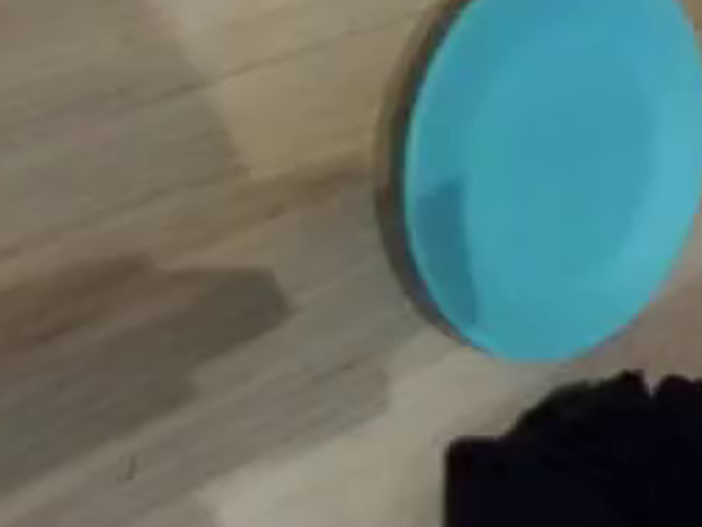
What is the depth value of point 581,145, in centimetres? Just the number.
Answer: 28.7
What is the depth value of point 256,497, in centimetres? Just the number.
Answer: 25.7
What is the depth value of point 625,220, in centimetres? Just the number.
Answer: 30.2
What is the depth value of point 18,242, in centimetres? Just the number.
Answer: 21.3
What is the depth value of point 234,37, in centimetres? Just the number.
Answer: 22.9
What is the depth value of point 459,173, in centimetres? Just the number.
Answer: 26.4
